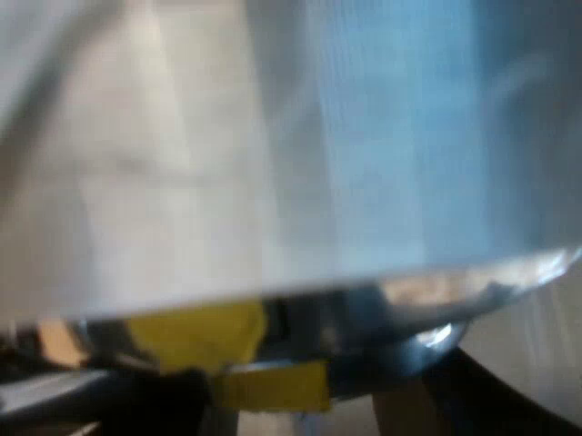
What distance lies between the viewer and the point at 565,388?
347 millimetres

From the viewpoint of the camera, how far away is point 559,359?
0.369 meters

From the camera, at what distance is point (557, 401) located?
1.113 ft

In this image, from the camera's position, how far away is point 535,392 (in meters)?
0.347

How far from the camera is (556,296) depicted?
0.427 metres

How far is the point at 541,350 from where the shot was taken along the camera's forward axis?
15.01 inches

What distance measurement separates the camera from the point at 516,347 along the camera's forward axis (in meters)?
0.389
